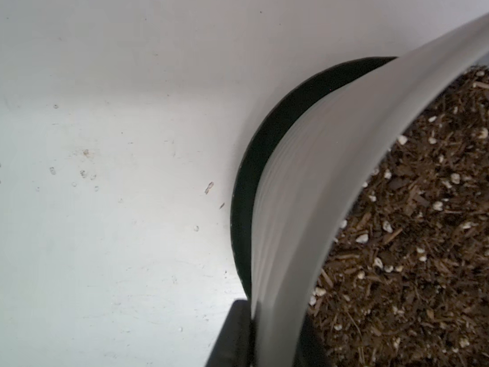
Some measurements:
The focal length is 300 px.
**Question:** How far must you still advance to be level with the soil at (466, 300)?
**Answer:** Roughly 37 millimeters.

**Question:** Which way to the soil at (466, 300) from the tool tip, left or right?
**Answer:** Right.

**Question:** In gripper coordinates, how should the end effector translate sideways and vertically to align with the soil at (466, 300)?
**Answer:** Right 97 millimeters / down 43 millimeters.

